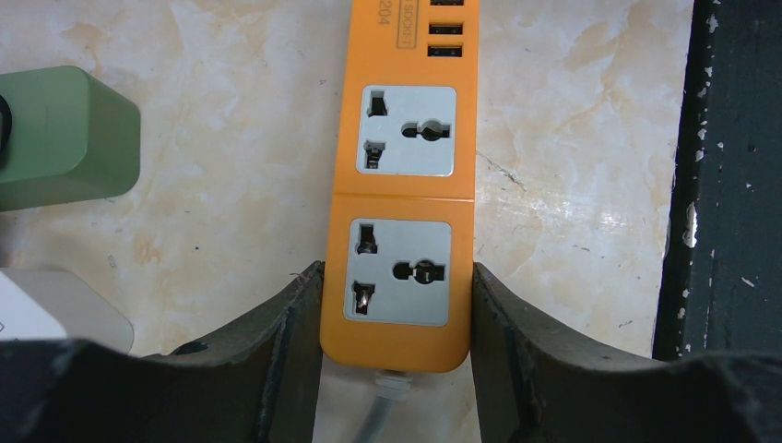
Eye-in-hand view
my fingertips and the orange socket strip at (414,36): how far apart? 3.5 inches
